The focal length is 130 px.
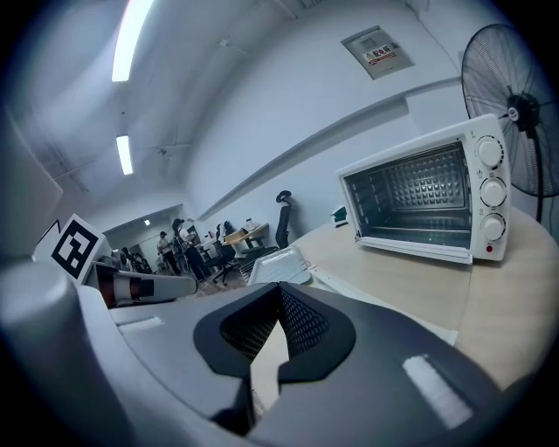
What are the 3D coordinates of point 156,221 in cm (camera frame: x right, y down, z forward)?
(-429.1, 4.0, 363.0)

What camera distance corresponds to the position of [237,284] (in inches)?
79.28

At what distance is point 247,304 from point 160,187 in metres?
4.985

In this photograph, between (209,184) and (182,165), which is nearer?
(209,184)

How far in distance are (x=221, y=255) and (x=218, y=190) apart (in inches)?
49.98

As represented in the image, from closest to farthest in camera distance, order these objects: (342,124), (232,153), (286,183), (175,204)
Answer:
(342,124)
(286,183)
(232,153)
(175,204)

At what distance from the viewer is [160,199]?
325.4 centimetres

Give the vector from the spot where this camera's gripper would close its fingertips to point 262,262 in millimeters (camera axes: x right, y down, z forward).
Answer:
(-78, 153, 518)

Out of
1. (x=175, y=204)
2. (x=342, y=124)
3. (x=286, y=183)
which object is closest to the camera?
(x=342, y=124)

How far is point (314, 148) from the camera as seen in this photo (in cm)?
128.6

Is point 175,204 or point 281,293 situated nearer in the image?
point 281,293

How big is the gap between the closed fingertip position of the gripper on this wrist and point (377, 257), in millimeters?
361

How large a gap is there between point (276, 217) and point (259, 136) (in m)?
1.116

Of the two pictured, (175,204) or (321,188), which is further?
(175,204)

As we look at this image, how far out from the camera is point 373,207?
1.383 ft

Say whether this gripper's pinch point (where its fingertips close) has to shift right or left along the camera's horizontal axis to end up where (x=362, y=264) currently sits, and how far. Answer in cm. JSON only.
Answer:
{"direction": "right", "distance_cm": 23.7}

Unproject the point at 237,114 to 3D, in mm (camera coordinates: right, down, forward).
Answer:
(-602, -1484, 1525)

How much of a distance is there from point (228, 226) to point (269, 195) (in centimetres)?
141.9

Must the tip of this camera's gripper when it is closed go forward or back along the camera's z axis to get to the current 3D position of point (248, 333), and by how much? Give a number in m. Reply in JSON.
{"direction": "back", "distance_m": 0.037}

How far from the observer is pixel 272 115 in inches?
49.81

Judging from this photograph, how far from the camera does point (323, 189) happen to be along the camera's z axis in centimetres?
139.2

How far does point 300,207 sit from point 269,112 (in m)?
1.200

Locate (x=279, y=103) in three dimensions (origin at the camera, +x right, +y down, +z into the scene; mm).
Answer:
(-10, -1272, 1165)

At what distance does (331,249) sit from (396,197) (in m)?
0.346

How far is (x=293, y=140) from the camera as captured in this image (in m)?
1.247

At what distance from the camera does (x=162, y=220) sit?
147.57 inches

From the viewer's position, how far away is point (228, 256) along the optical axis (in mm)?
2470
